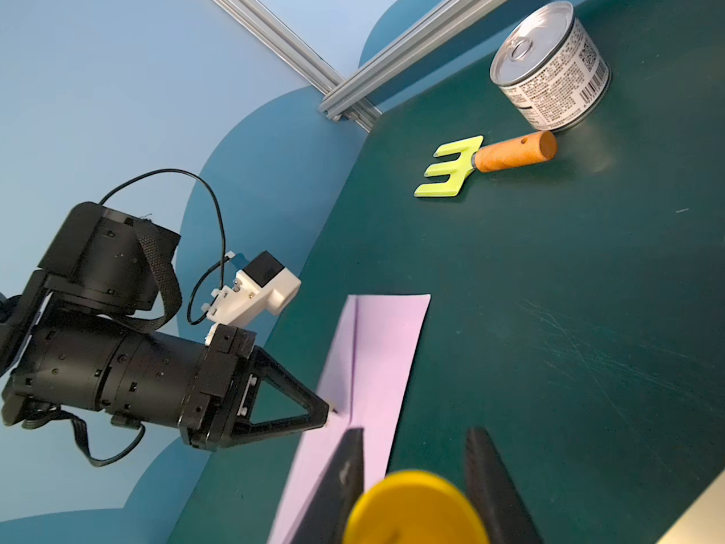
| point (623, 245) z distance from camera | 21.9 cm |
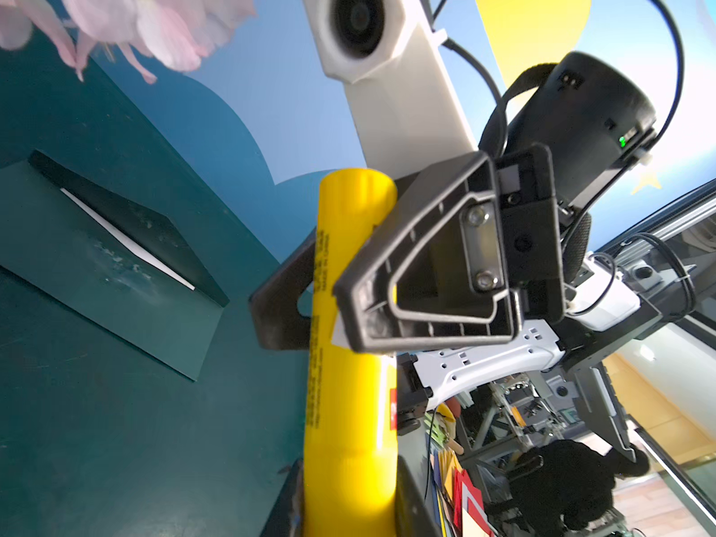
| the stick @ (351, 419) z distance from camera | 7.3 cm |
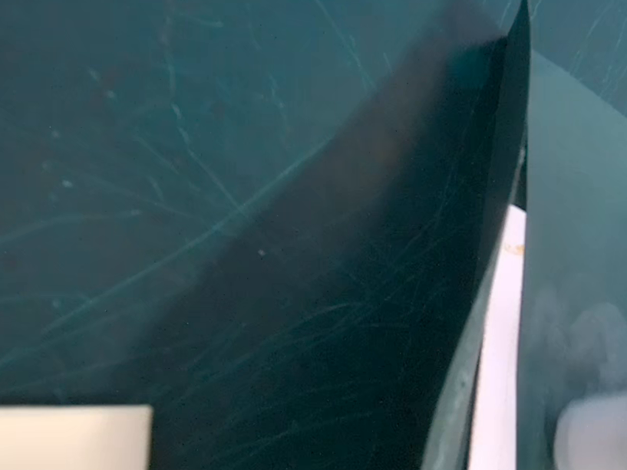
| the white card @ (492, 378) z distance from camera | 10.8 cm |
